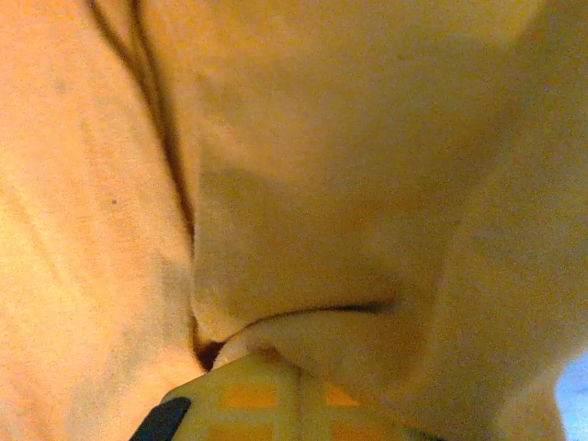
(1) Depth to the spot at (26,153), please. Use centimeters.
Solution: Around 10.1 centimeters.
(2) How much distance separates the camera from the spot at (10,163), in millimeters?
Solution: Around 102 millimeters.
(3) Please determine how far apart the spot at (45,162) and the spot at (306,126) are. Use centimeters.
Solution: Around 7.7 centimeters.
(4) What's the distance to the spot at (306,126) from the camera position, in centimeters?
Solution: Around 7.9 centimeters.
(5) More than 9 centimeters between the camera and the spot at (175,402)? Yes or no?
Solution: No.
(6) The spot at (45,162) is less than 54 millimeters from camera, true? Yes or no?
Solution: No.
